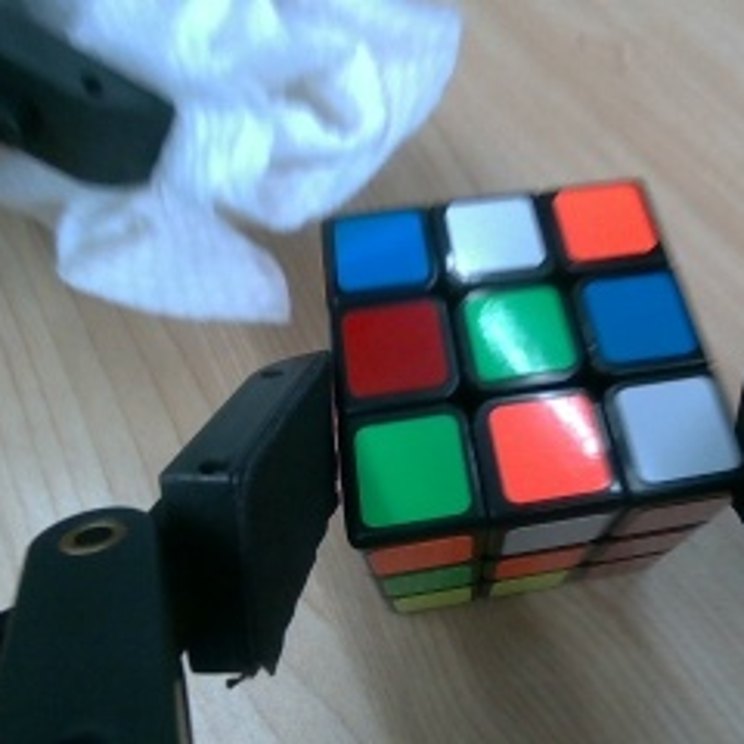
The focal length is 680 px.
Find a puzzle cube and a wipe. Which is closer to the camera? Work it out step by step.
Puzzle cube: pixel (544, 460), depth: about 7.9 cm
Wipe: pixel (302, 82), depth: about 10.4 cm
Compare the depths: 7.9 < 10.4
Answer: puzzle cube
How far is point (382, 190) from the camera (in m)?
0.19
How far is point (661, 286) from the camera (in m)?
0.09
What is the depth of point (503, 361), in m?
0.09
